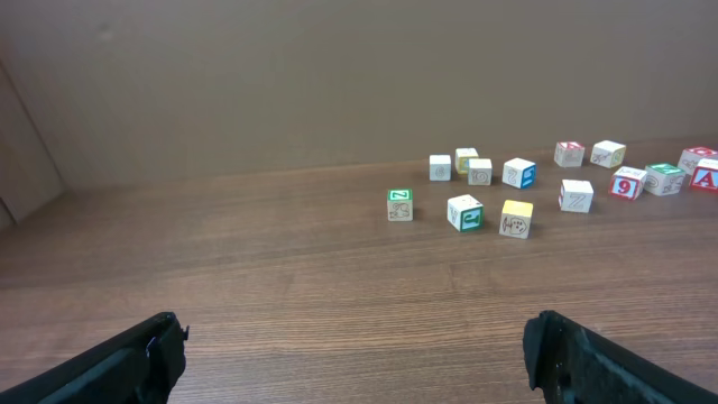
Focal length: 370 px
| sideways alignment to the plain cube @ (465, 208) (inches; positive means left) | -4.7 |
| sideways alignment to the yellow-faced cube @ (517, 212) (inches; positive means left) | -6.8 |
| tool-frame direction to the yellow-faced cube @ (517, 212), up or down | down |
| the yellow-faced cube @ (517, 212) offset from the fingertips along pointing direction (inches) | 11.1 |
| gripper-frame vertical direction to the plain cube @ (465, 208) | down |
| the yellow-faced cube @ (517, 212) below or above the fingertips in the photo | above |
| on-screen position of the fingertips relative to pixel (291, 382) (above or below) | above |
